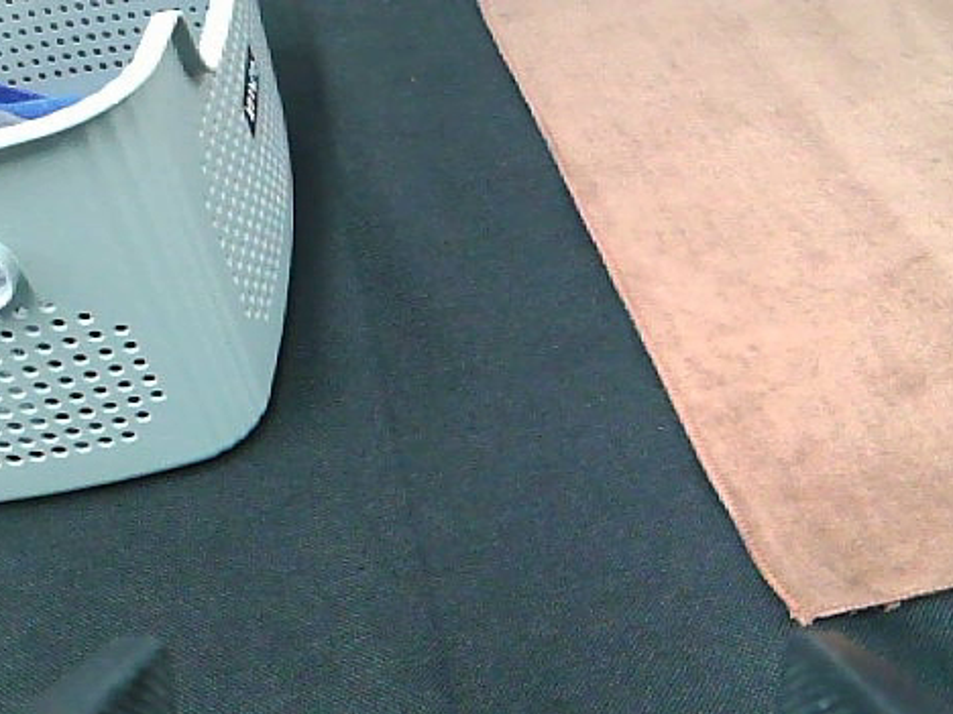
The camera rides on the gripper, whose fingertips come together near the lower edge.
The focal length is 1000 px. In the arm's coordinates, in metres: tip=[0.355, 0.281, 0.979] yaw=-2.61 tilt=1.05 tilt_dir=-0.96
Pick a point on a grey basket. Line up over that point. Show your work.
Grey basket: at (51, 436)
Where the gripper would land: below the image
Gap right in the image ≈ -0.203 m
Gap up in the image ≈ 0.221 m
Image right, in the arm's axes = (cos(yaw), sin(yaw)) = (cos(-2.61), sin(-2.61)) = (-0.862, -0.507)
Image up, in the arm's axes = (-sin(yaw), cos(yaw)) = (0.507, -0.862)
Move = gap right × image right + gap up × image up = -0.203 × (-0.862, -0.507) + 0.221 × (0.507, -0.862) = (0.287, -0.088) m
Goal = tip + move = (0.355, 0.281) + (0.287, -0.088) = (0.642, 0.193) m
Length of the move = √(0.287² + (-0.088)²) = 0.300 m
Lined up to begin with (within 0.02 m)? 0.300 ≥ 0.02, so no
